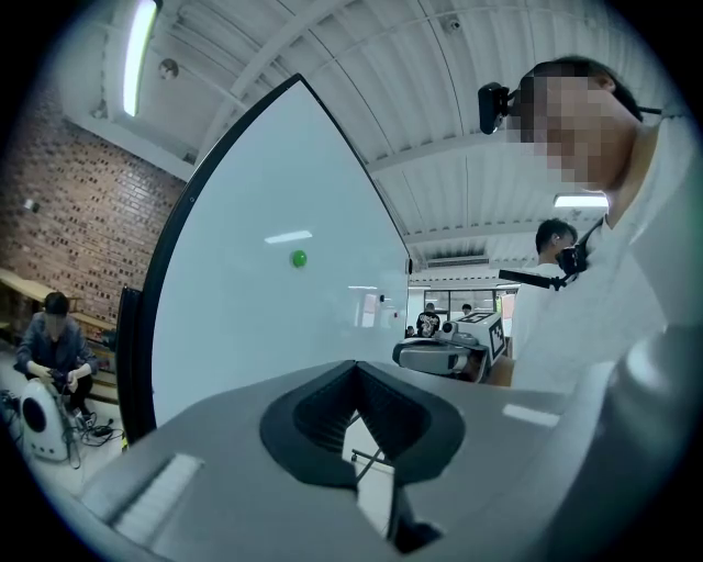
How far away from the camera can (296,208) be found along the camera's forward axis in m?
0.296

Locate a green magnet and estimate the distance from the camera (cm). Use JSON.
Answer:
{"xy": [297, 259], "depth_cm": 29.6}

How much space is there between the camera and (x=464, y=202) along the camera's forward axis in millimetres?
2426

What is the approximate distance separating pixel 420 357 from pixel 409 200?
3017 mm

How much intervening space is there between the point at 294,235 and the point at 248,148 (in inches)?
6.66

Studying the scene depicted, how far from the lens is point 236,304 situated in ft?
0.639

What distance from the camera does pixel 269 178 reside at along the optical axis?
0.786ft

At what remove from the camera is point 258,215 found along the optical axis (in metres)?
0.227

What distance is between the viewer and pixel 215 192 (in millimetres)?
164

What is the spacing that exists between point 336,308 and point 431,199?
2923 millimetres

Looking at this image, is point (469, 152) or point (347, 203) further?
point (469, 152)

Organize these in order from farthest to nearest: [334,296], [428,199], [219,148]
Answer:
1. [428,199]
2. [334,296]
3. [219,148]

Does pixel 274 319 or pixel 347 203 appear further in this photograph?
pixel 347 203

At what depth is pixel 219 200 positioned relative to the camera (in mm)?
170

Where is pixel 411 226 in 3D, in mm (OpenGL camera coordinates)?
(1301, 1170, -3466)

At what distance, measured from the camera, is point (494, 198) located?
2.126m

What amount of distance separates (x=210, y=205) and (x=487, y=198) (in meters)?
3.431

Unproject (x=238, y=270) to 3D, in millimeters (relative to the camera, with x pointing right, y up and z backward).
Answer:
(-155, 12, -200)
